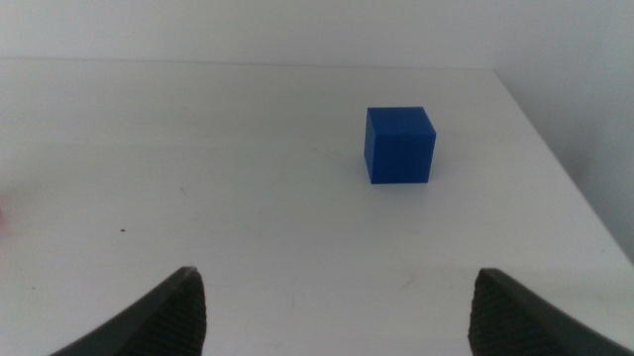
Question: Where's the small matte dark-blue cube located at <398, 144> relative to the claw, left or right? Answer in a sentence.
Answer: To center on the small matte dark-blue cube located at <398, 144>, the arm must translate right.

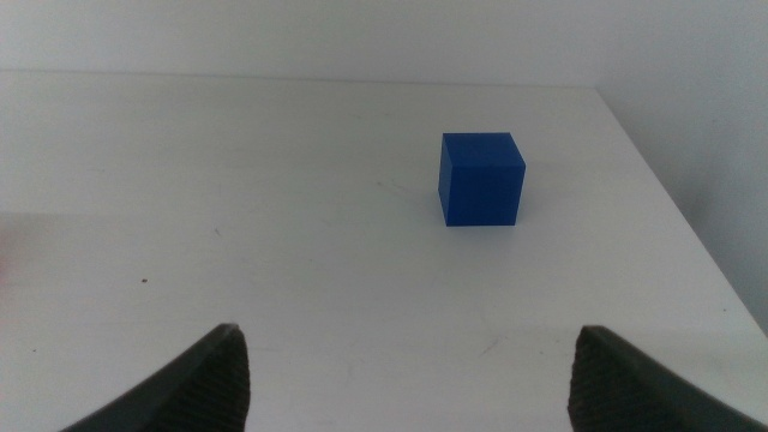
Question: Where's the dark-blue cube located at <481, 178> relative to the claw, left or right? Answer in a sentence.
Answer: To center on the dark-blue cube located at <481, 178>, the arm must translate right.

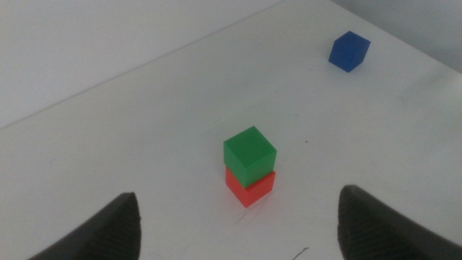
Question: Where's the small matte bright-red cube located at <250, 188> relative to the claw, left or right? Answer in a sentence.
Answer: To center on the small matte bright-red cube located at <250, 188>, the arm must translate right.

